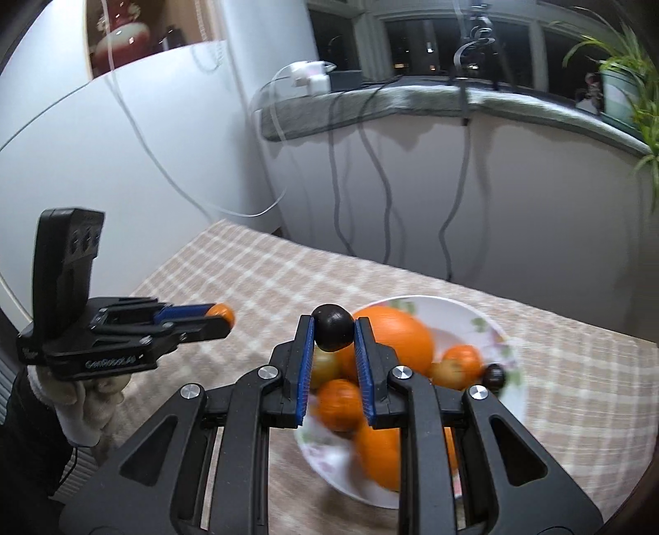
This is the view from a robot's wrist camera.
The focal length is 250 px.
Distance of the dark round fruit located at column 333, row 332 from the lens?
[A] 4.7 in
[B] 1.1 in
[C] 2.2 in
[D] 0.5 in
A
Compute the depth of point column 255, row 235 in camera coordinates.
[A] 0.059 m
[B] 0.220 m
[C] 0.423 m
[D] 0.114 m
C
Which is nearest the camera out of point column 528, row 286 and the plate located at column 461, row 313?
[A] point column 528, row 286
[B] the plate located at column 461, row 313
B
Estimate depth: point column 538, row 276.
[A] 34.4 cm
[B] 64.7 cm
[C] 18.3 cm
A
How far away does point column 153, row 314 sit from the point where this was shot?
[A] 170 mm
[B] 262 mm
A
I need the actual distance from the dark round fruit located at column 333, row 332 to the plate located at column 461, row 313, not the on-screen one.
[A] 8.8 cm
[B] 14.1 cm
B
